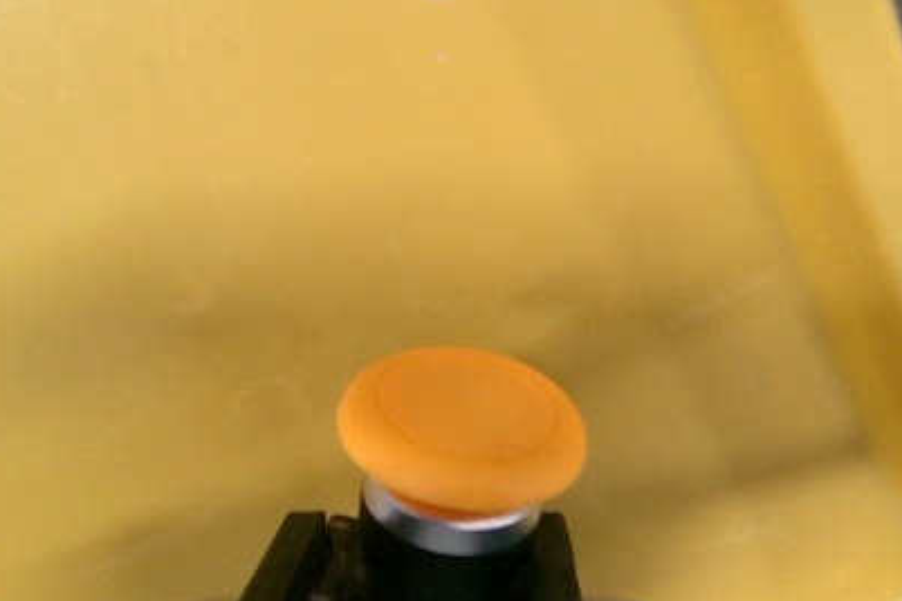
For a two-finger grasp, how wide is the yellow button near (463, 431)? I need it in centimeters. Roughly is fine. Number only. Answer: 4
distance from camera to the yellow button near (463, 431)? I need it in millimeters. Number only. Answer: 135
